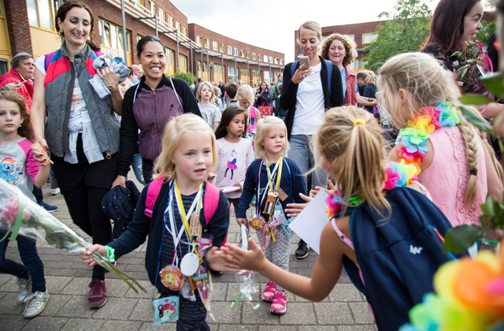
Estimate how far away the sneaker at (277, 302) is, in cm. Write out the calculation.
Edges: (278, 290), (278, 313)
Actual size parallel to the image plane: about 19.9 cm
Size in pixels = 313 - 290 = 23 px
Focal length: about 300 px
Depth = focal length * actual size / size in pixels = 300 * 19.9 / 23 = 259.6 cm
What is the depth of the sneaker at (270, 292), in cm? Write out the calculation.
Edges: (273, 281), (265, 301)
Actual size parallel to the image plane: about 18.9 cm
Size in pixels = sqrt((273 - 265)^2 + (301 - 281)^2) = 22 px
Depth = focal length * actual size / size in pixels = 300 * 18.9 / 22 = 257.7 cm
